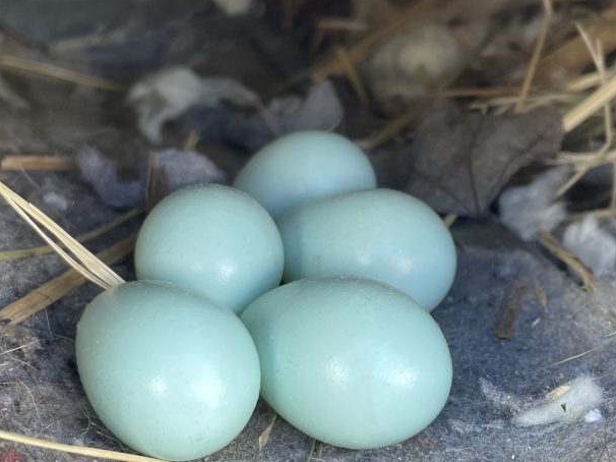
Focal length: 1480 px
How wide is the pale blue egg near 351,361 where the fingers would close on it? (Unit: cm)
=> 2.2 centimetres
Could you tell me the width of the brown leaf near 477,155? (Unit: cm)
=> 1.7 centimetres
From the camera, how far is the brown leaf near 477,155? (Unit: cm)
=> 24.5 centimetres
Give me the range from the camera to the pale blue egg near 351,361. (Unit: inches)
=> 7.5 inches
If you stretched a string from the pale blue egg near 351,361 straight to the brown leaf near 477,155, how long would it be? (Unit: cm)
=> 6.4 centimetres
